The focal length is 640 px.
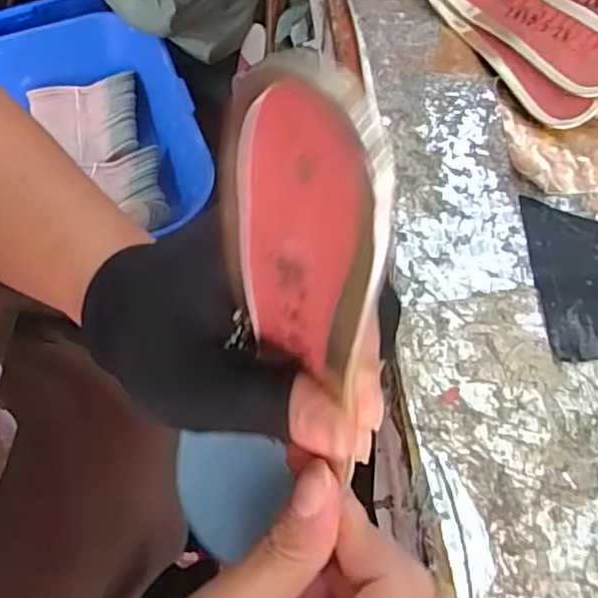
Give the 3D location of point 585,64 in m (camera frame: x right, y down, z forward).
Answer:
(0.198, -0.163, 0.437)

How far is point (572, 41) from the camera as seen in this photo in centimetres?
44.1

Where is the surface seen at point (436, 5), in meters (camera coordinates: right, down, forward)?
(0.108, -0.230, 0.489)

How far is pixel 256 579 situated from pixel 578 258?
319 millimetres

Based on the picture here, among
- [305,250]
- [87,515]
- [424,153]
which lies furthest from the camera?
[424,153]

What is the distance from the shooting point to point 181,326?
200 mm

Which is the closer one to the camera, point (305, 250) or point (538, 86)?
point (305, 250)

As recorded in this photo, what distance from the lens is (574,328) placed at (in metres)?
0.40

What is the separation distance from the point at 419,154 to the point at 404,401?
0.18 metres

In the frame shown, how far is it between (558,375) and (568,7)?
26.0 centimetres

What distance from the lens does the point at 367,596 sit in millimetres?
184

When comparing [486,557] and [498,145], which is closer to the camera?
[486,557]

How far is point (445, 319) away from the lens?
0.40 meters

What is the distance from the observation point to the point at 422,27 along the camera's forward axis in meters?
0.49

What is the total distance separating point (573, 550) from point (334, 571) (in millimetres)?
204

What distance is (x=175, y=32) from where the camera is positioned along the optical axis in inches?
45.05

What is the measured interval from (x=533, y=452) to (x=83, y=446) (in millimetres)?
260

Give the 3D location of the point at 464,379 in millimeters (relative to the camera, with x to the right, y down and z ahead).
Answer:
(98, 47, 382)

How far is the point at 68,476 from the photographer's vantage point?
0.37 meters

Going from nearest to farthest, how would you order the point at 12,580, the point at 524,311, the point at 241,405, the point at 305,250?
the point at 305,250, the point at 241,405, the point at 12,580, the point at 524,311

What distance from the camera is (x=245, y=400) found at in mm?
182

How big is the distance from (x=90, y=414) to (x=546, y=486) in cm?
26.7

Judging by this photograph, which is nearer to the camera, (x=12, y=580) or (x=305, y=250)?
(x=305, y=250)
